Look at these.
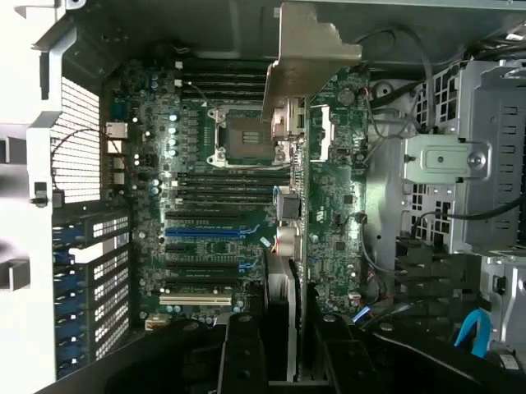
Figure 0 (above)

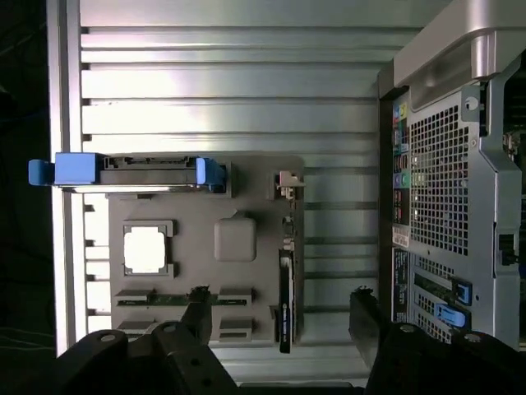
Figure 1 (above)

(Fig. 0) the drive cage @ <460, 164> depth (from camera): 322 mm.
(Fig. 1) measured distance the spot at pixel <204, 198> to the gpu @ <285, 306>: 149 mm.
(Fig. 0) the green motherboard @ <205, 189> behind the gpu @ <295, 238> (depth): 253 mm.
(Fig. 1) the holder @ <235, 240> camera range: 223 mm.
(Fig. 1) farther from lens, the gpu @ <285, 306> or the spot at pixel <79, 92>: The spot at pixel <79, 92>.
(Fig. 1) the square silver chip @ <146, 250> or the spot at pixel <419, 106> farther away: The square silver chip @ <146, 250>.
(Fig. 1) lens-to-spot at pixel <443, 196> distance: 259 mm.
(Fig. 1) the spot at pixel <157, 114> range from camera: 366 mm.
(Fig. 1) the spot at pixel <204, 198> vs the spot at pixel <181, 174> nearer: The spot at pixel <181, 174>.
